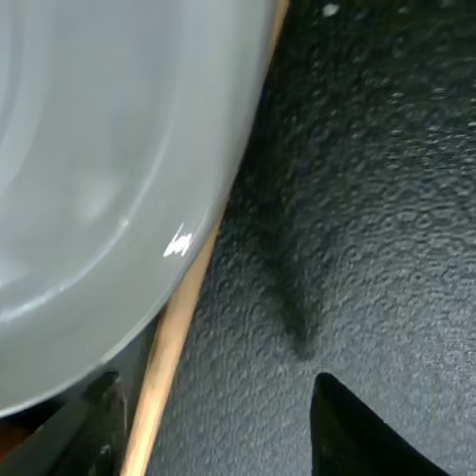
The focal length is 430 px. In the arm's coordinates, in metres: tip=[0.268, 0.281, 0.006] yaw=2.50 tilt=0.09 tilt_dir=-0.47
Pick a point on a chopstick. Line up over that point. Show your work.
Chopstick: at (187, 304)
Spot straight below the gripper: (215, 347)
Gap right in the image ≈ -0.006 m
Gap up in the image ≈ 0.015 m
Image right, in the arm's axes = (cos(yaw), sin(yaw)) = (cos(2.50), sin(2.50)) = (-0.801, 0.598)
Image up, in the arm's axes = (-sin(yaw), cos(yaw)) = (-0.598, -0.801)
Move = gap right × image right + gap up × image up = -0.006 × (-0.801, 0.598) + 0.015 × (-0.598, -0.801) = (-0.004, -0.016) m
Goal = tip + move = (0.268, 0.281) + (-0.004, -0.016) = (0.264, 0.265) m
Length of the move = √((-0.004)² + (-0.016)²) = 0.016 m
Lined up to begin with (within 0.02 m)? 0.016 < 0.02, so yes
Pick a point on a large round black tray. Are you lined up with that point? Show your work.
Large round black tray: at (426, 198)
Spot straight below the gripper: (215, 347)
Gap right in the image ≈ 0.042 m
Gap up in the image ≈ 0.042 m
Image right, in the arm's axes = (cos(yaw), sin(yaw)) = (cos(2.50), sin(2.50)) = (-0.801, 0.598)
Image up, in the arm's axes = (-sin(yaw), cos(yaw)) = (-0.598, -0.801)
Move = gap right × image right + gap up × image up = 0.042 × (-0.801, 0.598) + 0.042 × (-0.598, -0.801) = (-0.059, -0.009) m
Goal = tip + move = (0.268, 0.281) + (-0.059, -0.009) = (0.209, 0.272) m
Length of the move = √((-0.059)² + (-0.009)²) = 0.060 m
Lined up (within 0.02 m)? 0.060 ≥ 0.02, so no
